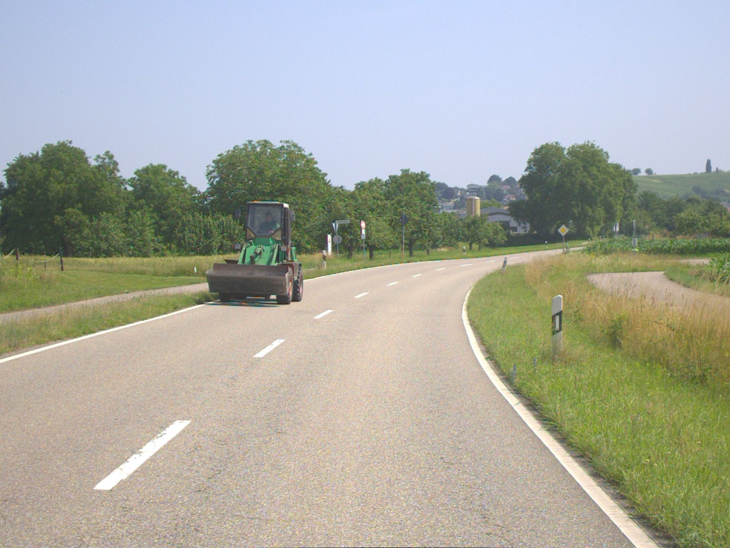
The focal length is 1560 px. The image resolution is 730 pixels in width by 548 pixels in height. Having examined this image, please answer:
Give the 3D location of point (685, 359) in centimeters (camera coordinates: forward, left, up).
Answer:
(1811, -371, -98)

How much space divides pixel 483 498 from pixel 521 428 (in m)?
4.14

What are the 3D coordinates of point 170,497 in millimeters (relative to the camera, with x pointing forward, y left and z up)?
(9818, 1220, -1390)

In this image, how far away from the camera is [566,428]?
13.7 m

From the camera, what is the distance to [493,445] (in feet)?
41.9

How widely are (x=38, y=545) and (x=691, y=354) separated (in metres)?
11.6

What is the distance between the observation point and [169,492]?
9981mm

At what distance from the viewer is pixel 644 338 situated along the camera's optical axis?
2187 centimetres

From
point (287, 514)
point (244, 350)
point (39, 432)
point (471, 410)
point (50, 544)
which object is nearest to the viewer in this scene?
point (50, 544)

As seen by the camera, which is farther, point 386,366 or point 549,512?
point 386,366

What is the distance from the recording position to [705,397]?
50.2 feet

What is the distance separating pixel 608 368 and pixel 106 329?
1074 centimetres

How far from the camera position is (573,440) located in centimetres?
1302

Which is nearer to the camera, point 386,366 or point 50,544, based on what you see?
point 50,544

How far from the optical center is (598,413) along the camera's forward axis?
523 inches

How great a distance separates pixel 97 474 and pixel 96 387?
627cm

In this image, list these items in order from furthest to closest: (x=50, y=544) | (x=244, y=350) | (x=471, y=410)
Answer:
(x=244, y=350) → (x=471, y=410) → (x=50, y=544)

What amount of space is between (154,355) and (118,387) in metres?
4.56

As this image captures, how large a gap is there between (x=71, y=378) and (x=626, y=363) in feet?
22.2

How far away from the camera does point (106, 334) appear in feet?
83.2

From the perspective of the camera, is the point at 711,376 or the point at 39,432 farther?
the point at 711,376

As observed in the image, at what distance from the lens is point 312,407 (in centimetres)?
1546

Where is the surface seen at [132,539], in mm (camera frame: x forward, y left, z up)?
(8368, 1242, -1406)
